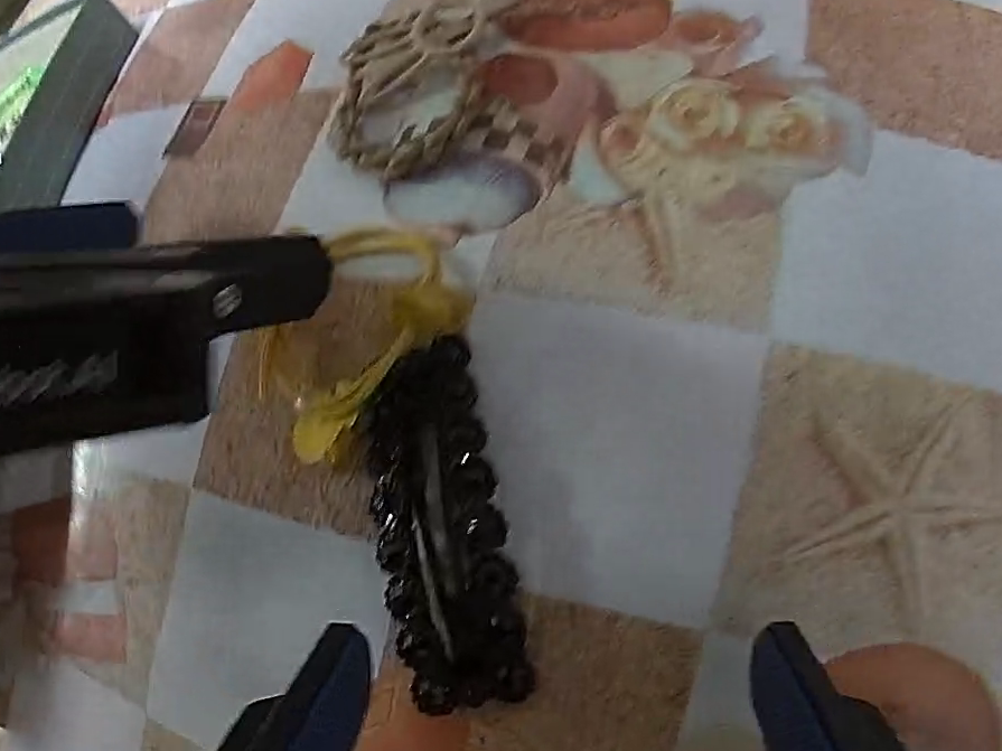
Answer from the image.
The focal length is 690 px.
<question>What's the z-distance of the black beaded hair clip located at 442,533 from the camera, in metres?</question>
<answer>about 0.138 metres</answer>
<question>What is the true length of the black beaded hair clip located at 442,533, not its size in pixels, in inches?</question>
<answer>about 3.0 inches</answer>
